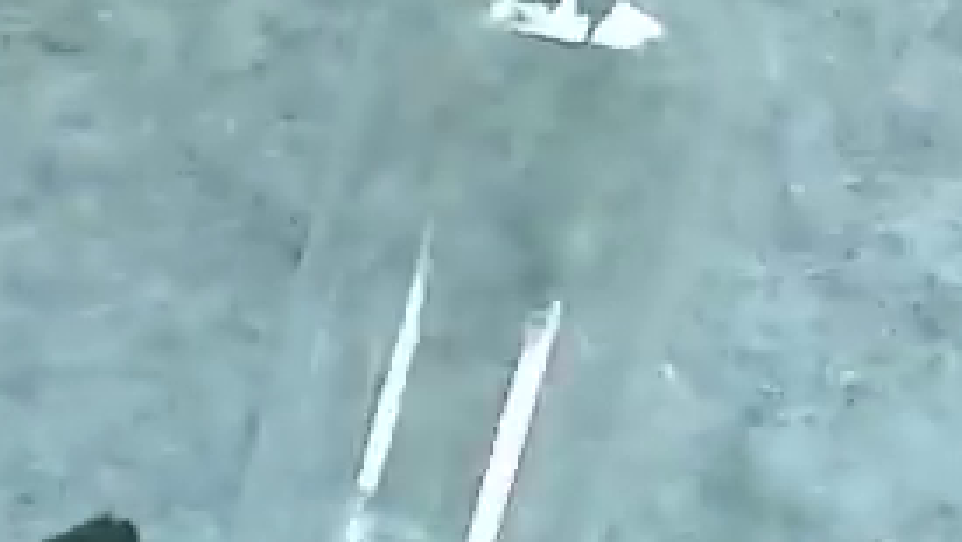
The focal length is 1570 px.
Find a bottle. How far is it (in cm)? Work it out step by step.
Pixel: (522, 169)
Edges: (311, 225), (661, 325)
Apparent span = √((661 - 311)² + (325 - 225)²) = 364 px
Actual span ≈ 4.6 cm
Distance from the camera = focal length × actual span / apparent span = 1570 × 4.6 / 364 = 19.8 cm
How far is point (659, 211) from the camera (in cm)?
19.6
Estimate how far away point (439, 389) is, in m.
0.203
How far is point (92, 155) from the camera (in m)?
0.194
